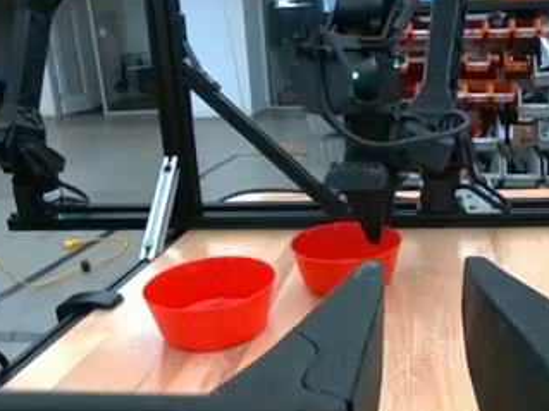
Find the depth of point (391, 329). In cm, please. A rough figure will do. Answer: About 50 cm.
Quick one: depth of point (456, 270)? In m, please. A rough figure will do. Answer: About 0.60 m.
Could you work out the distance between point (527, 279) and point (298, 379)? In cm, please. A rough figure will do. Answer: About 57 cm.
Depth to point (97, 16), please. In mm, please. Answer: About 4781 mm.
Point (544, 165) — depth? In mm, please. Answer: About 1999 mm.
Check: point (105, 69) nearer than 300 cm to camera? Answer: No.
